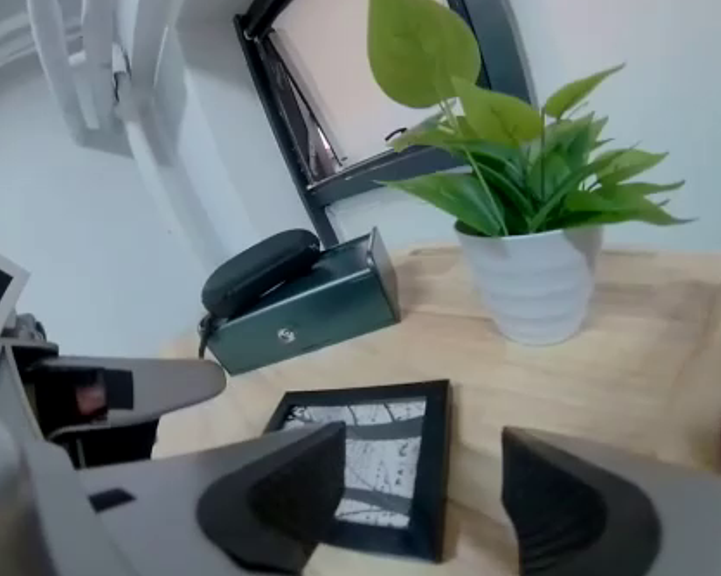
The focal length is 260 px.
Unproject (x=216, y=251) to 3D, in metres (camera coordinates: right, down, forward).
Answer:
(-0.852, -0.216, 1.525)

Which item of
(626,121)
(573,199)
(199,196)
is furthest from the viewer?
(199,196)

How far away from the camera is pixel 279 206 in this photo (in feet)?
3.535

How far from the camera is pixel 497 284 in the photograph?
0.489 feet

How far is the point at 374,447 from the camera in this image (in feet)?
0.491

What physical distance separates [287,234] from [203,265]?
140.9 cm

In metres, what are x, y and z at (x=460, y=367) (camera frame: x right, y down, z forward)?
(0.075, 0.061, 0.182)

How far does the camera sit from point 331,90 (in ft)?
2.977

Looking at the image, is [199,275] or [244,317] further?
[199,275]

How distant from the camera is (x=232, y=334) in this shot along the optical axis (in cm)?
30.0

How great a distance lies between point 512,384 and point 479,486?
0.234 feet

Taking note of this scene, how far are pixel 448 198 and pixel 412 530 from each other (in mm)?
180

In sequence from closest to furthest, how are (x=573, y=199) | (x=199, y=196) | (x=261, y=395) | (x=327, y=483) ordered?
1. (x=327, y=483)
2. (x=573, y=199)
3. (x=261, y=395)
4. (x=199, y=196)

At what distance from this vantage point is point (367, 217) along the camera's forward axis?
1.047 m

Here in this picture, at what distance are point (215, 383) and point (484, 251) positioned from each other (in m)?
0.184

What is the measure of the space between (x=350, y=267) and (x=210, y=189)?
1199mm

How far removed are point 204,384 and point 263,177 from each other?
1.047 m

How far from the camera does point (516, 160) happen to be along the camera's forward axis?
13.0 cm

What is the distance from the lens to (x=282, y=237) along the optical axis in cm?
32.6

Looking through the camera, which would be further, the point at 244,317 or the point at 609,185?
the point at 244,317

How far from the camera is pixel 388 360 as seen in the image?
0.752ft

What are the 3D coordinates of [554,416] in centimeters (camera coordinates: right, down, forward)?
(10.8, 7.5, 11.3)

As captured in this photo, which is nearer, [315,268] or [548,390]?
[548,390]
